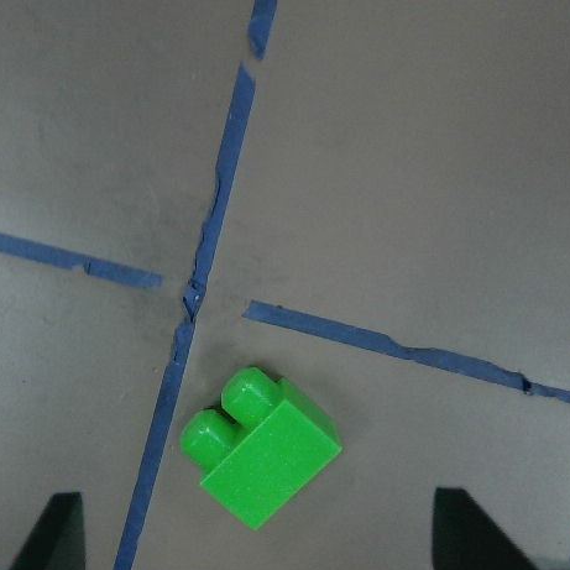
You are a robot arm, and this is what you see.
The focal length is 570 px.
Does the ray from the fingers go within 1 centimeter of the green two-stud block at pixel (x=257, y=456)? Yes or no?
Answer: No.
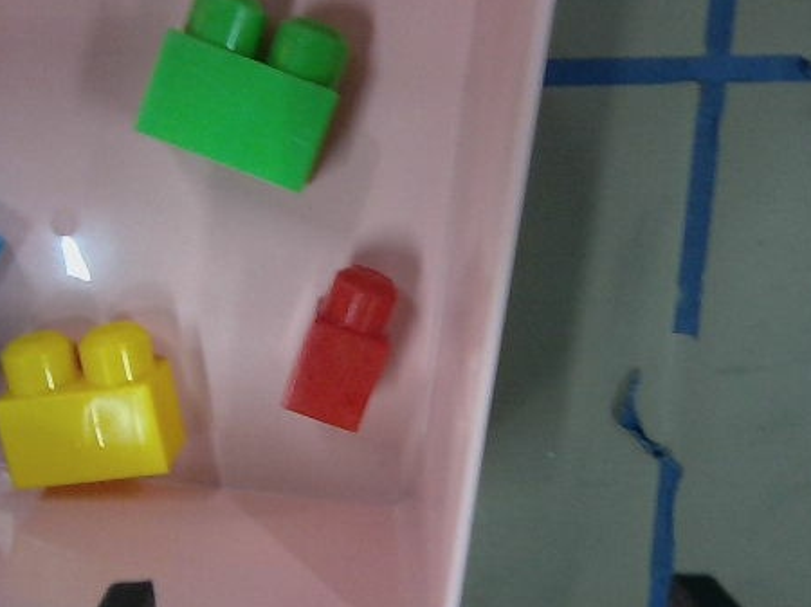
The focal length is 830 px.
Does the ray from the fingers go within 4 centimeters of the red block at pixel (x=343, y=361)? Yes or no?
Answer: Yes.
